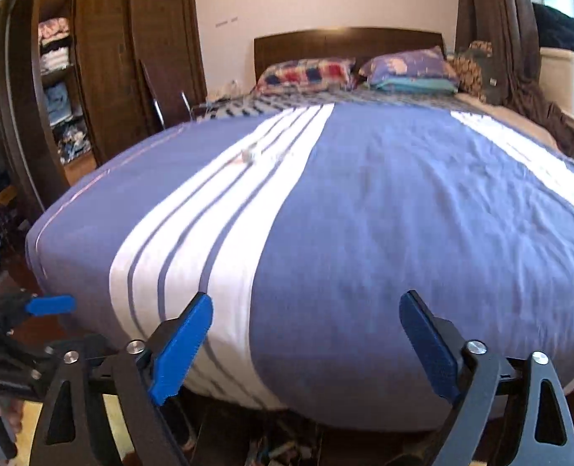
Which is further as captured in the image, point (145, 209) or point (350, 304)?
point (145, 209)

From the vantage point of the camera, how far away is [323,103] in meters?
1.00

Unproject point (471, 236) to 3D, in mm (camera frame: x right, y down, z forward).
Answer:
(173, 4, 198)

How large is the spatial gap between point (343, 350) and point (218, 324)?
0.10 metres

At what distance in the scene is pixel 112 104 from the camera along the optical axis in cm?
119.0

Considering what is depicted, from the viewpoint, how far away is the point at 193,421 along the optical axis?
49.6 centimetres

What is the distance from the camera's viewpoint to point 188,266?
0.762 ft

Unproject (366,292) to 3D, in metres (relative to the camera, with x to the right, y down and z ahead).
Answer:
(0.060, 0.045, 0.184)

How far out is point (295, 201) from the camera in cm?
28.7

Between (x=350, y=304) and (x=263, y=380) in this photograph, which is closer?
(x=350, y=304)

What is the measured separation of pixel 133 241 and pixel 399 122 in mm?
660

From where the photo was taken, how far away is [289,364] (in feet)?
0.62

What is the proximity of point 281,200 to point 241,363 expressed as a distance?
18.0cm

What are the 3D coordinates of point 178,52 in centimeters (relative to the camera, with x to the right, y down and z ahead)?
(-92.0, -146.5, 159.6)

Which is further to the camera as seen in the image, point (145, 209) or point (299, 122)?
point (299, 122)

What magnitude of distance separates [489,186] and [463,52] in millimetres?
1649

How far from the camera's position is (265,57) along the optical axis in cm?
167.7

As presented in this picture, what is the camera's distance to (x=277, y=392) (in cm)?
21.7

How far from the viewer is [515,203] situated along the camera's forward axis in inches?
9.26

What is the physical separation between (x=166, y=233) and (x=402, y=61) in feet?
5.44

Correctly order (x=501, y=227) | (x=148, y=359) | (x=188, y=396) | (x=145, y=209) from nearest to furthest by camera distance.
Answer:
(x=148, y=359), (x=501, y=227), (x=145, y=209), (x=188, y=396)

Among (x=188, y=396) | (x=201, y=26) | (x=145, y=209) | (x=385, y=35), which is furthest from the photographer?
(x=201, y=26)

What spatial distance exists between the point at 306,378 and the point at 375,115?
2.348ft
